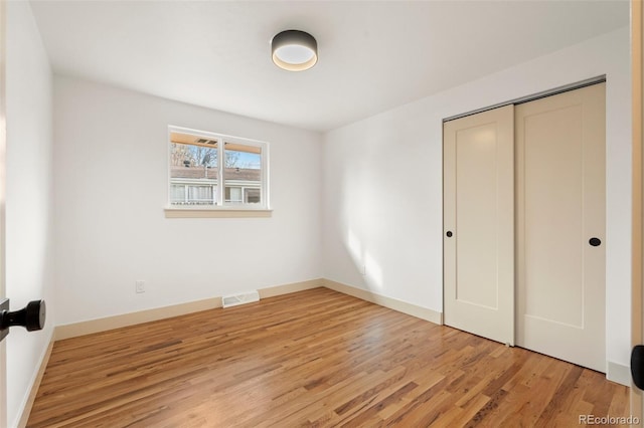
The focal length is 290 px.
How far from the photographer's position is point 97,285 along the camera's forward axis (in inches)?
115

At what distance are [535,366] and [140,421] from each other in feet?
9.15

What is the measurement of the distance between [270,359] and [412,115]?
2.98 metres

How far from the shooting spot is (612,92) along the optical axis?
2.07m

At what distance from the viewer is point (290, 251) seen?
14.5 ft

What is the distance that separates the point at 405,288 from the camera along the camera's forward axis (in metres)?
3.50

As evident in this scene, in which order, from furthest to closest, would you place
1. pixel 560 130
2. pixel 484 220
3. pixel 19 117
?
pixel 484 220
pixel 560 130
pixel 19 117

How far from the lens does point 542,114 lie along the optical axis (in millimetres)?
2490

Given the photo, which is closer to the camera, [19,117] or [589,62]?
[19,117]

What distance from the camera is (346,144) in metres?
4.34

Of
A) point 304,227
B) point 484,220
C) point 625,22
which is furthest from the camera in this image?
point 304,227

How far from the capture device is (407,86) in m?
3.02

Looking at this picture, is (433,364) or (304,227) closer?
(433,364)

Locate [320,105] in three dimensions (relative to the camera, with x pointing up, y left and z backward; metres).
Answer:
(1.32, 0.02, -3.55)

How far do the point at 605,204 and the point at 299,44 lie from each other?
100 inches

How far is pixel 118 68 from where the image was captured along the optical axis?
2.64m

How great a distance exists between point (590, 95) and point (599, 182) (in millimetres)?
675

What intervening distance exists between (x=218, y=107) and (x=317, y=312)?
2.80 m

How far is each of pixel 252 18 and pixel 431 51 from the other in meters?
1.42

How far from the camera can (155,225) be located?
327cm

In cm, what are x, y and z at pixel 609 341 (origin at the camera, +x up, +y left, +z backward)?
(-92, -207, -209)

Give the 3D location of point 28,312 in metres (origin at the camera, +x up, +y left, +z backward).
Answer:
(-0.22, 0.64, -0.64)

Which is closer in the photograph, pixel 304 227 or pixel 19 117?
pixel 19 117
